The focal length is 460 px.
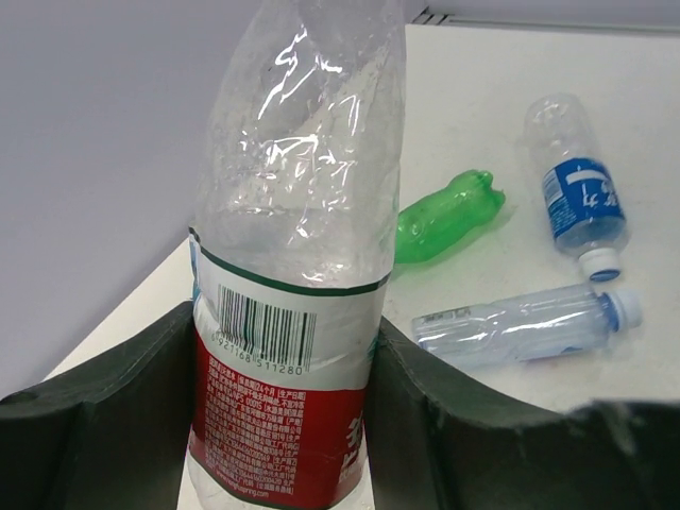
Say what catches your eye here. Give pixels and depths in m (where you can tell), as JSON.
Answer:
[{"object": "clear ribbed bottle", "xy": [516, 324]}, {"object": "blue-label bottle", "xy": [578, 191], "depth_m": 0.453}, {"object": "red-white label", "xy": [293, 319], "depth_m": 0.097}, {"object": "green bottle", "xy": [447, 216], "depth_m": 0.500}]

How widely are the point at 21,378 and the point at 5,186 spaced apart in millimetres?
268

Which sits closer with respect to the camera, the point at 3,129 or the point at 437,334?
the point at 437,334

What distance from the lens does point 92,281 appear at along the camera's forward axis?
0.603 m

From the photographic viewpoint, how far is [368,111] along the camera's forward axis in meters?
0.098

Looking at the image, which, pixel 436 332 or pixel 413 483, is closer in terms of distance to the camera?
pixel 413 483

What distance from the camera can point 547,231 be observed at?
0.507m

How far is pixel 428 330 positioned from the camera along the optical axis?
42.1 cm

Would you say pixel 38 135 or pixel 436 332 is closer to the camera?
pixel 436 332

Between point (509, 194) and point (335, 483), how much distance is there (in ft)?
1.618

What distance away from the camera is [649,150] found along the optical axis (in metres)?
0.531

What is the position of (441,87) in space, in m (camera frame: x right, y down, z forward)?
(0.152, -0.253, 0.716)

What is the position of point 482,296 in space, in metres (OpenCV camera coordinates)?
(0.144, 0.043, 0.481)

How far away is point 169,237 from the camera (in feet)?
2.196

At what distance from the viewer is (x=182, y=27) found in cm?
56.7

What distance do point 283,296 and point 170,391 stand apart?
0.129 feet

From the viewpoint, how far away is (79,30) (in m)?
0.481

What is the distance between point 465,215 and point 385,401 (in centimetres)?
42.7
